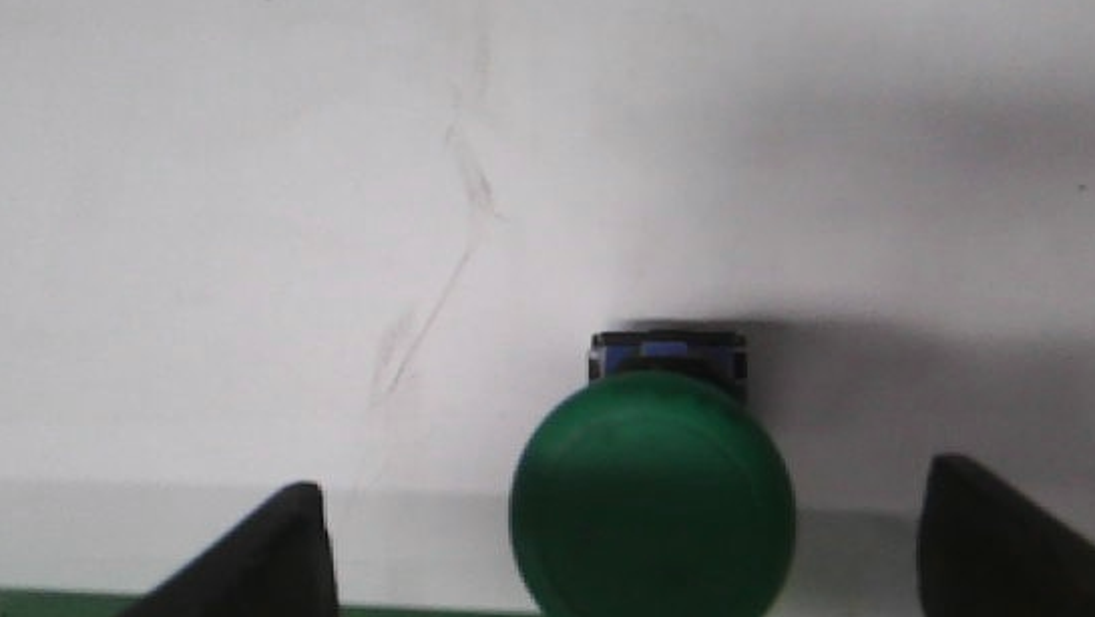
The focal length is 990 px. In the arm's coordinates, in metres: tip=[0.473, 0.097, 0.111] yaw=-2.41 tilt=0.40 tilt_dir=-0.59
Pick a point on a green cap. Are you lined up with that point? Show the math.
Green cap: at (655, 511)
Spot straight below the gripper: (653, 516)
Offset right in the image ≈ -0.001 m
Offset up in the image ≈ 0.001 m
Image right, in the arm's axes = (cos(yaw), sin(yaw)) = (cos(-2.41), sin(-2.41)) = (-0.744, -0.668)
Image up, in the arm's axes = (-sin(yaw), cos(yaw)) = (0.668, -0.744)
Move = offset right · image right + offset up · image up = -0.001 · (-0.744, -0.668) + 0.001 · (0.668, -0.744) = (0.001, 0.000) m
New position = tip + move = (0.473, 0.097) + (0.001, 0.000) = (0.474, 0.097) m
Length of the move = √(0.001² + 0.000²) = 0.001 m
Lined up (within 0.02 m)? 0.001 < 0.02, so yes
